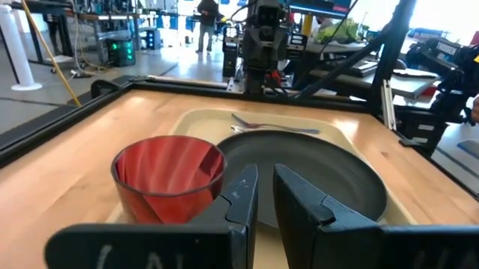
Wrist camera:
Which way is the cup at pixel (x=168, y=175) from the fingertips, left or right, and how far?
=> The horizontal offset in the image from the tool tip to the cup at pixel (x=168, y=175) is 8.3cm to the left.
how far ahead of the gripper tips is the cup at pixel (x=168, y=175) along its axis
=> The forward offset of the cup at pixel (x=168, y=175) from the gripper's fingertips along the tool axis is 11.6cm.
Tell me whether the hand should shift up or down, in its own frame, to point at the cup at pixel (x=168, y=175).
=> For pointing at the cup at pixel (x=168, y=175), the required vertical shift in the end effector's frame is down.
